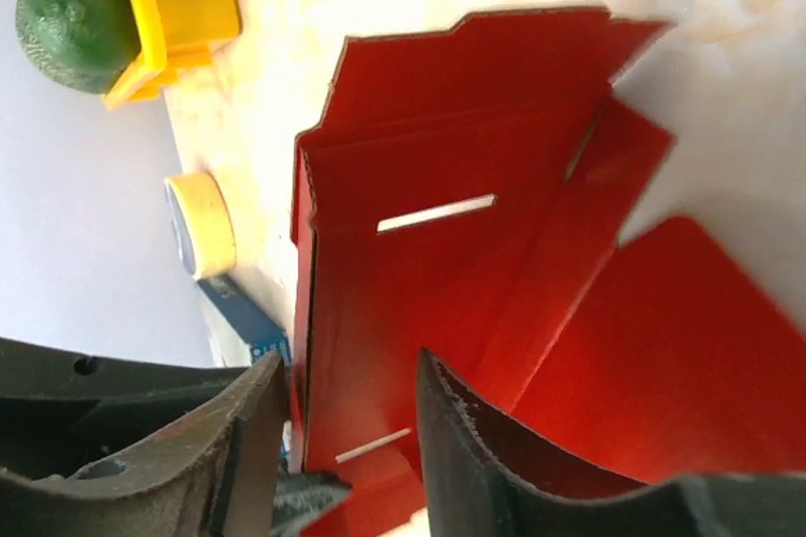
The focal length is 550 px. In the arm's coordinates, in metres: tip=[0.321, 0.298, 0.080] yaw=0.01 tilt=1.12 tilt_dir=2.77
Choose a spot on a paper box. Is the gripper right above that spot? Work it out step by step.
Paper box: pixel (477, 270)
Going straight down, the gripper lands at: (372, 356)
Offset right in the picture ≈ 0.009 m
Offset up in the picture ≈ 0.025 m
Picture right, in the arm's axes = (cos(yaw), sin(yaw)) = (cos(0.01), sin(0.01)) = (1.000, 0.010)
Picture up, in the arm's axes = (-sin(yaw), cos(yaw)) = (-0.010, 1.000)
Move = offset right · picture right + offset up · picture up = 0.009 · (1.000, 0.010) + 0.025 · (-0.010, 1.000) = (0.009, 0.025) m
Goal = tip + move = (0.321, 0.298) + (0.009, 0.025) = (0.330, 0.323) m
Length of the move = √(0.009² + 0.025²) = 0.027 m
Lined up (within 0.02 m)? 0.027 ≥ 0.02, so no
